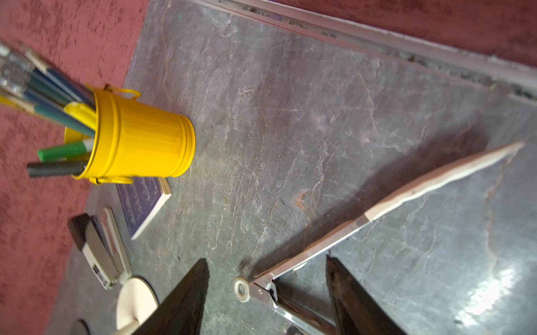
Camera distance of the book at 144,196 (m)? Number only.

0.318

So how far away from us is the stapler at 96,236 in this picture (m)? Number only.

0.345

Whats the length of the stapler at 96,236
Give it in m. Number only.

0.139

